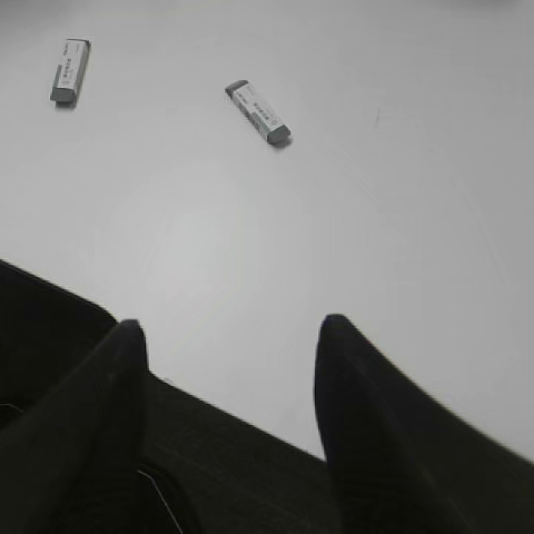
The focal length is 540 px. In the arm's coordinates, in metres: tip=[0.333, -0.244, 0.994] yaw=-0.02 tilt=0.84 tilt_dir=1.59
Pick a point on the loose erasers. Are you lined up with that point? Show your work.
Loose erasers: pixel (71, 69)
Going straight down, the gripper lands at: (253, 471)
Error right in the picture ~ -0.122 m
Error up in the picture ~ 0.259 m
Picture right, in the arm's axes = (cos(yaw), sin(yaw)) = (cos(-0.02), sin(-0.02)) = (1.000, -0.020)
Picture up, in the arm's axes = (-sin(yaw), cos(yaw)) = (0.020, 1.000)
Move = error right * picture right + error up * picture up = -0.122 * (1.000, -0.020) + 0.259 * (0.020, 1.000) = (-0.117, 0.261) m
New position = tip + move = (0.333, -0.244) + (-0.117, 0.261) = (0.216, 0.017) m
Length of the move = sqrt((-0.117)**2 + 0.261**2) = 0.286 m
Lined up (within 0.02 m)? 0.286 >= 0.02, so no
